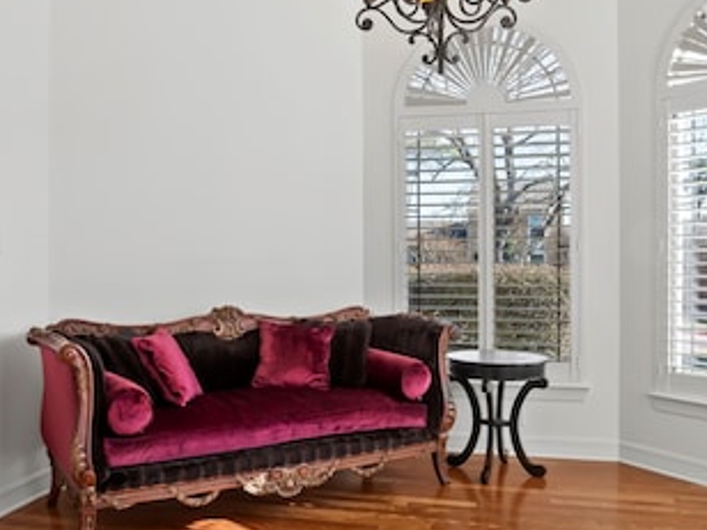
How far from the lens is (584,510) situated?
3.61m

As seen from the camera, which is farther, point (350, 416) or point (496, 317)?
point (496, 317)

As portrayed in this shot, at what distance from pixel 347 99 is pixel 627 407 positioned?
2.58 metres

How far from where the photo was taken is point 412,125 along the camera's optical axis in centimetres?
480

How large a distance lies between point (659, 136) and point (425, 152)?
1376mm

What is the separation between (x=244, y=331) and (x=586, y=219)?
2163mm

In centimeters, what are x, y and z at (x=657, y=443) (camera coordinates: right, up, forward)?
(176, -104, 433)

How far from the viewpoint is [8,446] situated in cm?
361

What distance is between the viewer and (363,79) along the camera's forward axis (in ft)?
16.0

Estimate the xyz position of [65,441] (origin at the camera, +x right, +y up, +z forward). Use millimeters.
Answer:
(-1237, -760, 3164)

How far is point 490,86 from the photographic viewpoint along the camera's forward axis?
4.71 m

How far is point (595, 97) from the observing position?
4556 millimetres

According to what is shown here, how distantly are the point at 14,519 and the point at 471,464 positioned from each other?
2.49m

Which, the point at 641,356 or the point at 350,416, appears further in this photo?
the point at 641,356

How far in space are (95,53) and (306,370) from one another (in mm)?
2068

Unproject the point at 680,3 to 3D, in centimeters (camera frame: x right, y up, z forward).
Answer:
(183, 146, 423)

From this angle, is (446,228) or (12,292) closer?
(12,292)

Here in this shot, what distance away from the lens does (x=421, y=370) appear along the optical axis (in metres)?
3.91

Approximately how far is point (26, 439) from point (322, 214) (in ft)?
7.02

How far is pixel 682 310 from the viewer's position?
13.8 ft

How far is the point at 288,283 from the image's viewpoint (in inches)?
182
